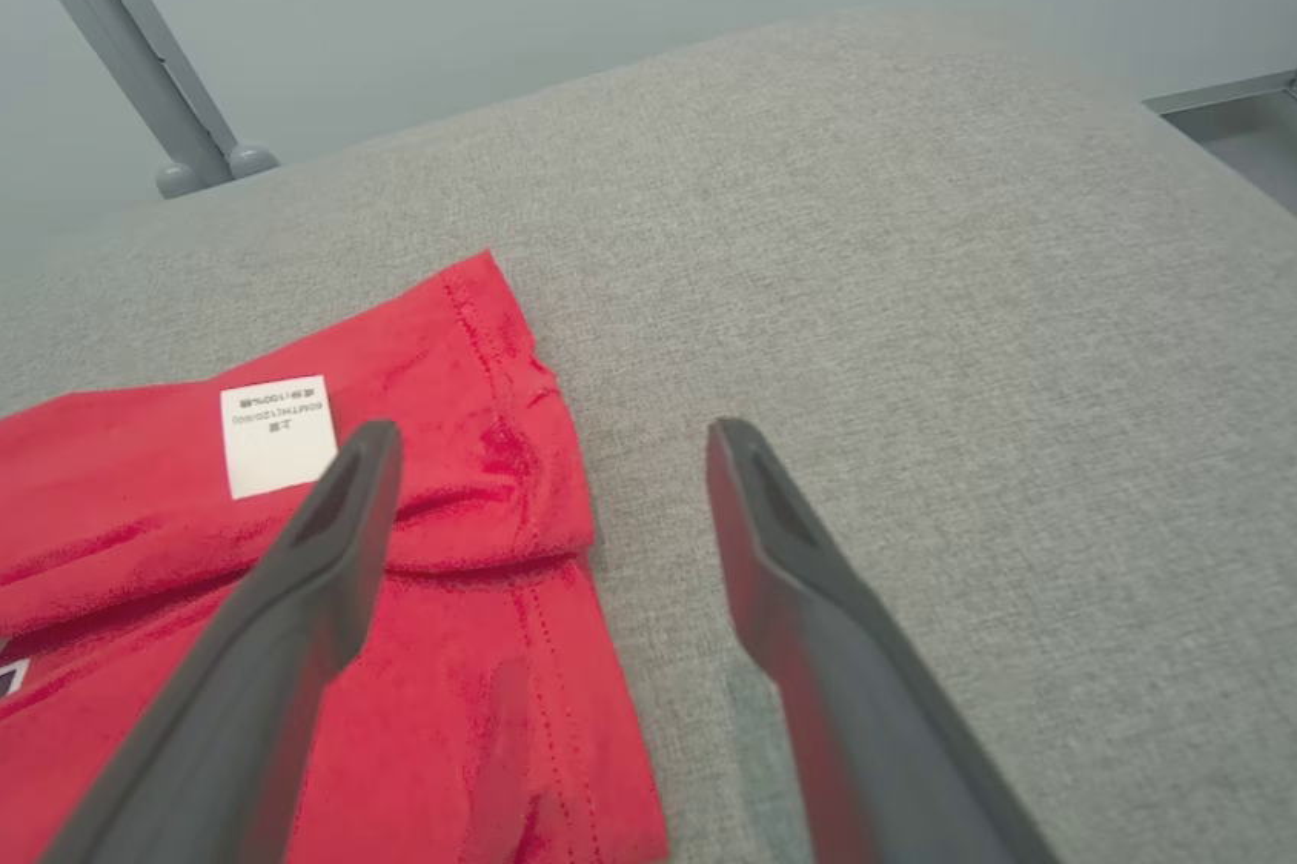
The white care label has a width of 2.8cm.
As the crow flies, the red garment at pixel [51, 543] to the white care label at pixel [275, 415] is 6.5cm.
